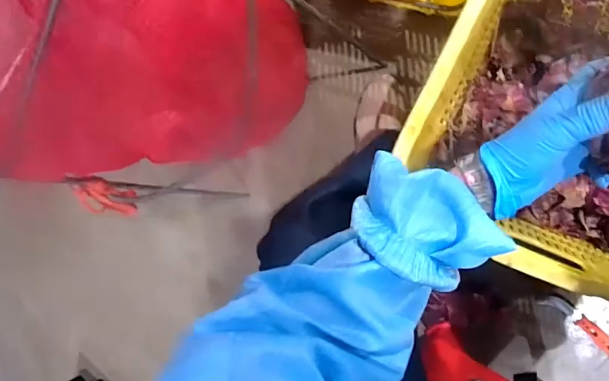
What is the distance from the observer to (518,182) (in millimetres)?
306

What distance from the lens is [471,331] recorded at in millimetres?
754

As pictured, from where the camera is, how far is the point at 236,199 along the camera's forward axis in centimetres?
93.6

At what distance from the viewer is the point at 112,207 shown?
0.528m

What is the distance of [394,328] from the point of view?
13.56 inches

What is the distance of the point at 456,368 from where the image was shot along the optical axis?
2.257ft

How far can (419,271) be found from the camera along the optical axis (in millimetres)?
316

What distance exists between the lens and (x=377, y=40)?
32.55 inches
